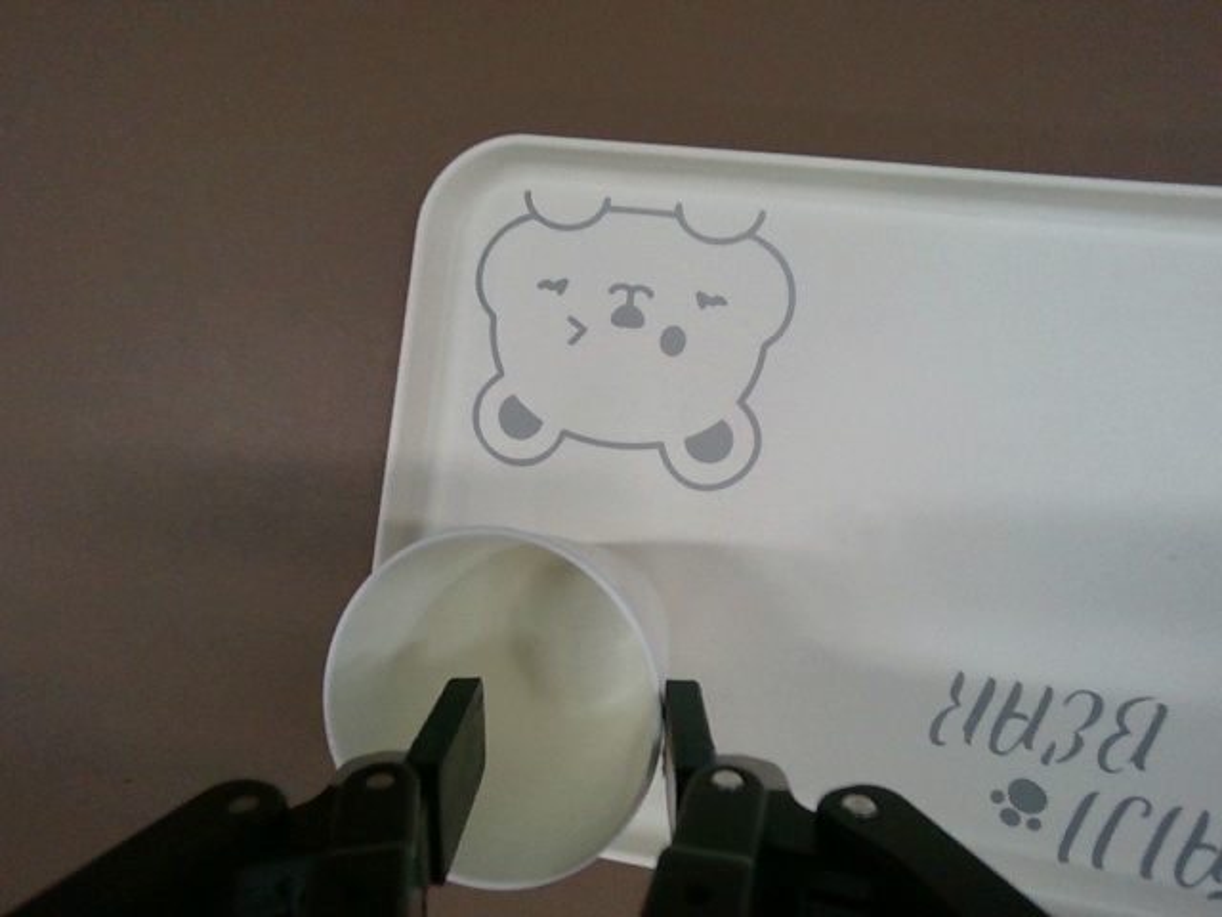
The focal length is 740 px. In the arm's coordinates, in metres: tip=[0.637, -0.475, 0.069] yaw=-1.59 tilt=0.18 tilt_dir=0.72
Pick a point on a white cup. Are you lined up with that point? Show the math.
White cup: pixel (548, 619)
Where the gripper would land: (610, 675)
Offset right in the image ~ -0.019 m
Offset up in the image ~ 0.018 m
Image right, in the arm's axes = (cos(yaw), sin(yaw)) = (cos(-1.59), sin(-1.59)) = (-0.019, -1.000)
Image up, in the arm's axes = (-sin(yaw), cos(yaw)) = (1.000, -0.019)
Move = offset right * image right + offset up * image up = -0.019 * (-0.019, -1.000) + 0.018 * (1.000, -0.019) = (0.018, 0.019) m
New position = tip + move = (0.637, -0.475) + (0.018, 0.019) = (0.655, -0.456) m
Distance to move = sqrt(0.018**2 + 0.019**2) = 0.026 m
Lined up (within 0.02 m)? 0.026 >= 0.02, so no
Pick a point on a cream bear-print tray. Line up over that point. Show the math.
Cream bear-print tray: pixel (888, 411)
Where the gripper would land: (610, 675)
Offset right in the image ~ 0.088 m
Offset up in the image ~ 0.080 m
Image right, in the arm's axes = (cos(yaw), sin(yaw)) = (cos(-1.59), sin(-1.59)) = (-0.019, -1.000)
Image up, in the arm's axes = (-sin(yaw), cos(yaw)) = (1.000, -0.019)
Move = offset right * image right + offset up * image up = 0.088 * (-0.019, -1.000) + 0.080 * (1.000, -0.019) = (0.078, -0.090) m
New position = tip + move = (0.637, -0.475) + (0.078, -0.090) = (0.715, -0.565) m
Distance to move = sqrt(0.078**2 + (-0.090)**2) = 0.119 m
Lined up to begin with (within 0.02 m)? 0.119 >= 0.02, so no
